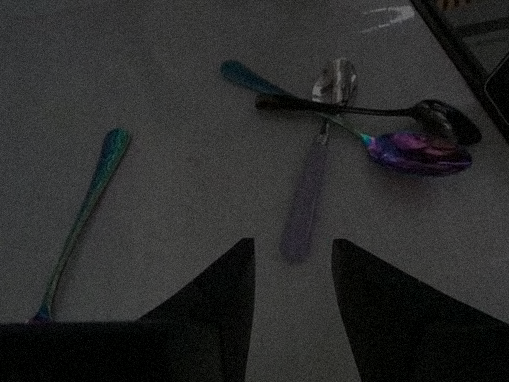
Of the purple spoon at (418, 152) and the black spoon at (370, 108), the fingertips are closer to the purple spoon.
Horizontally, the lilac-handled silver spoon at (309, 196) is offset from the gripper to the right.
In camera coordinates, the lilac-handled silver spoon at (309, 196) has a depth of 25.2 cm.
